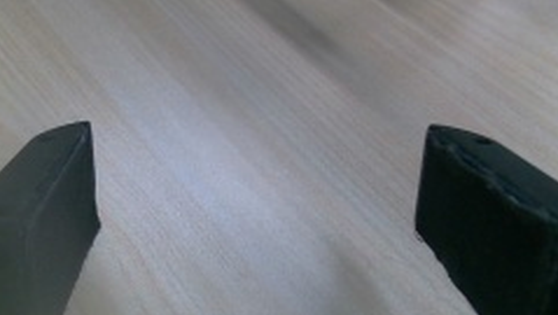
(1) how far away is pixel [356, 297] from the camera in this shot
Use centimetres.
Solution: about 12.8 cm
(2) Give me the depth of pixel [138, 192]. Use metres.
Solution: about 0.133 m
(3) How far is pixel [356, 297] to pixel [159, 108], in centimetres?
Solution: about 7.4 cm
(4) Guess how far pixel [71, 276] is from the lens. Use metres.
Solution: about 0.083 m
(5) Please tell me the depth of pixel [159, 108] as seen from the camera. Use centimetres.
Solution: about 14.6 cm
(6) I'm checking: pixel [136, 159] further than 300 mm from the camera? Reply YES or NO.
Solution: NO
